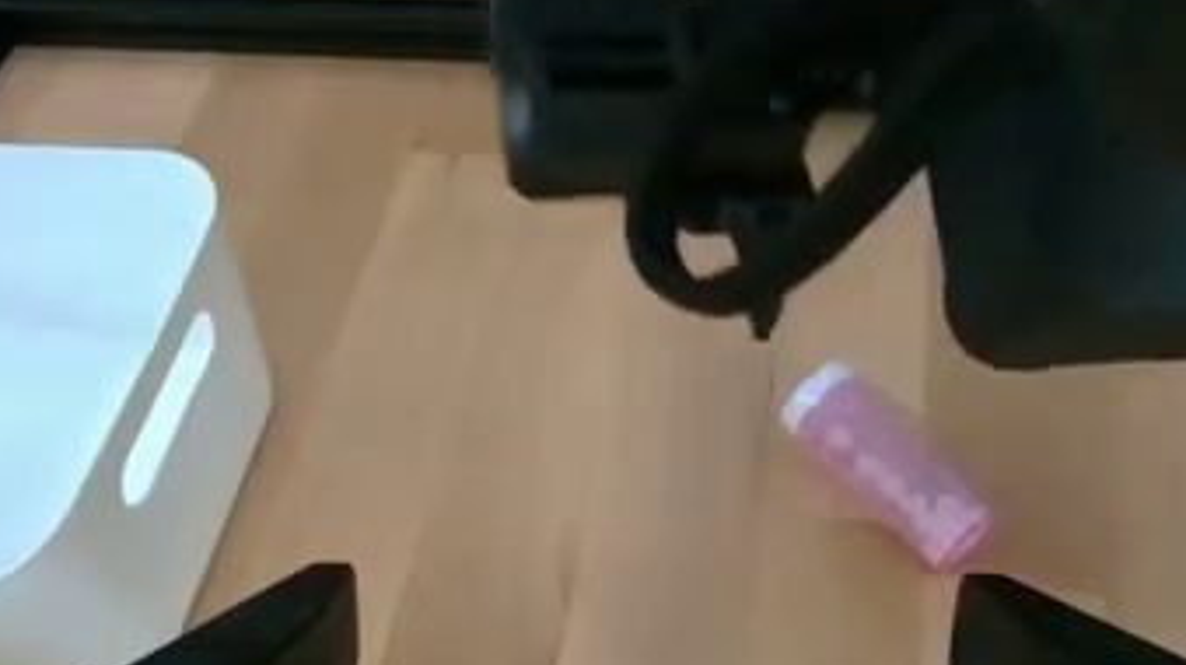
what length is the pink bottle @ (879,463)
Use m. No need to be exact. Leave out the unit.
Answer: 0.07
Would the pink bottle @ (879,463) go between two walls 0.06 m apart?
Answer: Yes
